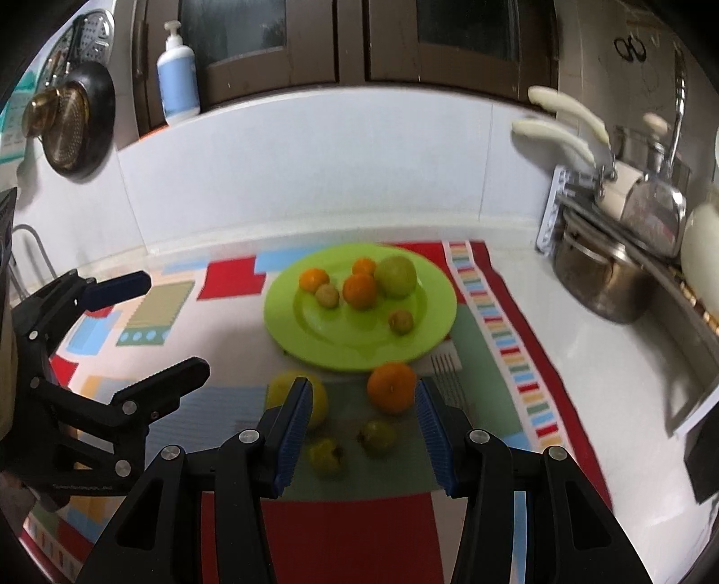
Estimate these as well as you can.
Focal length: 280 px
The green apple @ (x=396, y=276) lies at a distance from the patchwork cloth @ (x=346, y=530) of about 25 cm.
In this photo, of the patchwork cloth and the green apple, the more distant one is the green apple.
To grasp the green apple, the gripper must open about 5 cm.
